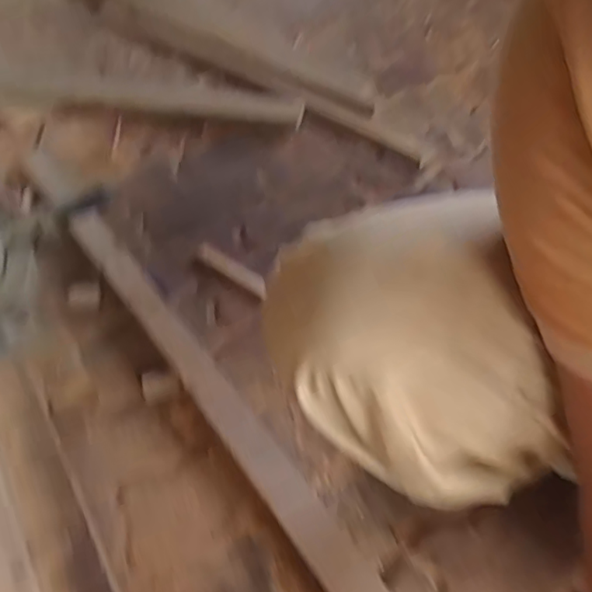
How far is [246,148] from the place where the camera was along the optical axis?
103.5 centimetres

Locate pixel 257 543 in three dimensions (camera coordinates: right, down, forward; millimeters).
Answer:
(-38, 245, 599)

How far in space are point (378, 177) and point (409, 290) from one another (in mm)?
774

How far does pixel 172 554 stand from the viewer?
1.976ft

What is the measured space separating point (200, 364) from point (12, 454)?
0.253m

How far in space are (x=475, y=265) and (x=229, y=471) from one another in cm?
45.0

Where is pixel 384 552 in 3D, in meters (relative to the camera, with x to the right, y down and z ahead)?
(0.087, 0.250, 0.589)

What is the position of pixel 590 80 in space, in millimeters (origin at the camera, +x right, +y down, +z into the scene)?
(97, -71, 199)

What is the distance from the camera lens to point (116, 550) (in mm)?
609

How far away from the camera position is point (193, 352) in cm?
77.3

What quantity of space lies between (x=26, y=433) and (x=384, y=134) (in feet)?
2.597

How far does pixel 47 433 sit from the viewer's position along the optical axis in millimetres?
603

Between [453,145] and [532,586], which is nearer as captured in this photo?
[532,586]

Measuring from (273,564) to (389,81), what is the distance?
3.044 feet

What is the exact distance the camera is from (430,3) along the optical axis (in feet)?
4.470

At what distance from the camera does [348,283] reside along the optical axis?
0.984 ft

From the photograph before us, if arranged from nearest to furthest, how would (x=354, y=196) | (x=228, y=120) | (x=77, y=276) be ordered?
(x=77, y=276), (x=354, y=196), (x=228, y=120)

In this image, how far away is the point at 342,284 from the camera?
30.0cm

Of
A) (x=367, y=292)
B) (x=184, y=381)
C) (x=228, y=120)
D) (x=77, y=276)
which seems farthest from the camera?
(x=228, y=120)

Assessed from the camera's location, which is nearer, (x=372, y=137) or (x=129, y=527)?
(x=129, y=527)

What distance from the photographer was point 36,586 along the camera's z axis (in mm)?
479

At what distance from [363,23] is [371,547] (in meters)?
1.096

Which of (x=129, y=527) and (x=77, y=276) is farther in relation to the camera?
(x=77, y=276)
